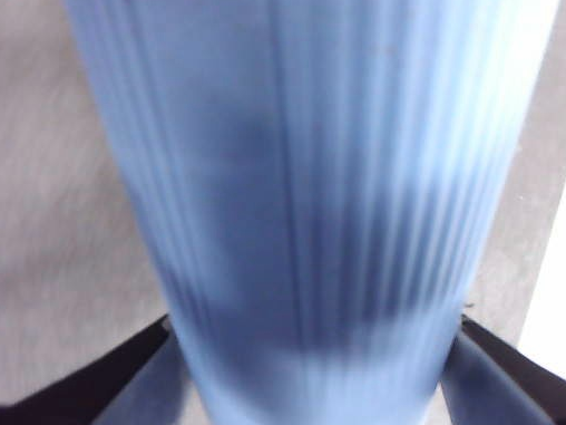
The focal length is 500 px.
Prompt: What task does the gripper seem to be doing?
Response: Grasping a cup-like object

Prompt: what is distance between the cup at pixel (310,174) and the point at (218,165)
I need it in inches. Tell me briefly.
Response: Looks like 0.4 inches.

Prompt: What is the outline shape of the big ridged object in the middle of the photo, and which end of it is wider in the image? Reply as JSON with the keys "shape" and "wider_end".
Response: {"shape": "tapered", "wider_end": "top"}

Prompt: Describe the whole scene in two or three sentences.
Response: A blurry close-up shows a blue object with lengthwise ridges, probably a cup, filling the middle of the view between two dark gripper fingers. Behind it is a dull grey-brown surface with a few dark marks. A bright white area shows along the right edge.

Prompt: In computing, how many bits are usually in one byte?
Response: Eight bits

